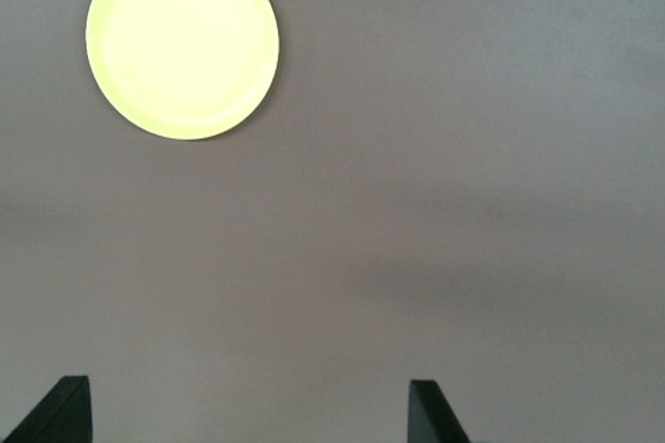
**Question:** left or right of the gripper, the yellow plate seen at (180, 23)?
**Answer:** Left.

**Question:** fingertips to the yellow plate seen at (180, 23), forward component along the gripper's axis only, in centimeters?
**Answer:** 39.2 cm.

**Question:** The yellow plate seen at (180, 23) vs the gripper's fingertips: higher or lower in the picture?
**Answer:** Higher.

